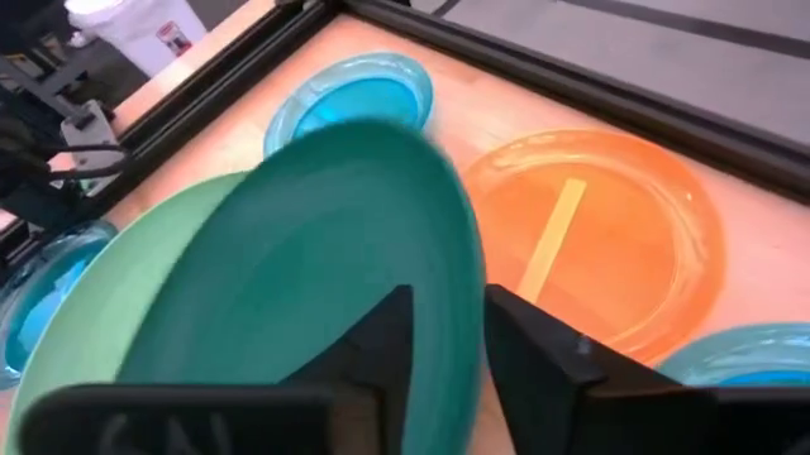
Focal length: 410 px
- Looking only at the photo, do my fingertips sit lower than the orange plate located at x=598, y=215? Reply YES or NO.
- YES.
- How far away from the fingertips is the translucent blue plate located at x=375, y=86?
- ~0.308 m.
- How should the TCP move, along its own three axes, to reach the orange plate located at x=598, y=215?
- 0.104 m to the right, 0.022 m down, 0.137 m forward.
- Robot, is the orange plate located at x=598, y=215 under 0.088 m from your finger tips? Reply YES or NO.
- NO.
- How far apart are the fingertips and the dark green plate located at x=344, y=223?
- ~0.085 m.
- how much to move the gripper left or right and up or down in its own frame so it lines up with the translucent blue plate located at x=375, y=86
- 0.040 m to the left, 0.048 m up.
